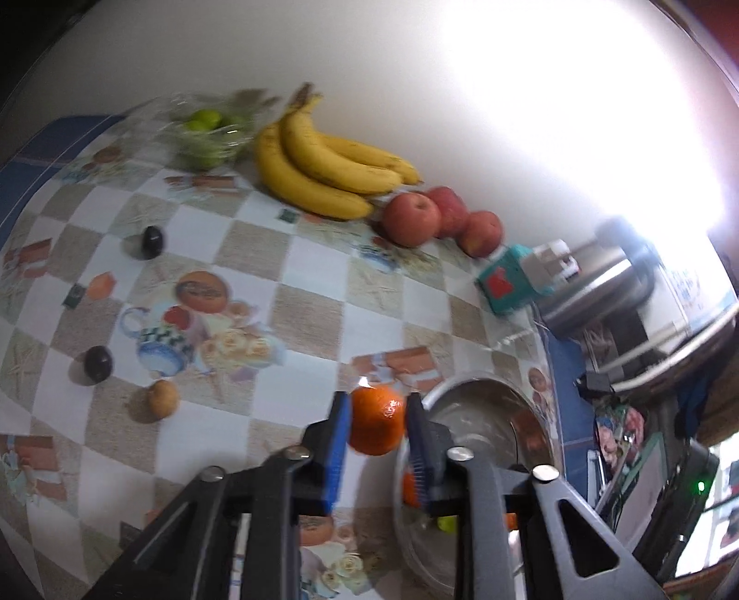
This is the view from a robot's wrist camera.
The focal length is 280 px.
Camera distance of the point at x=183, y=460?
14.9 cm.
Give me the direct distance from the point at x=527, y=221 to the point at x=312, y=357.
48.3 cm.
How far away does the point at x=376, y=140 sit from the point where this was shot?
35.5 cm.
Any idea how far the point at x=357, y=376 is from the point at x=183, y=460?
16.1 cm.
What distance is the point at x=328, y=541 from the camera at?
16.8 cm.
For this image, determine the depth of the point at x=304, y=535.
16.3 cm.
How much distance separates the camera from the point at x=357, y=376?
24.7 cm.
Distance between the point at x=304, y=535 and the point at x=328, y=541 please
2.0 cm.
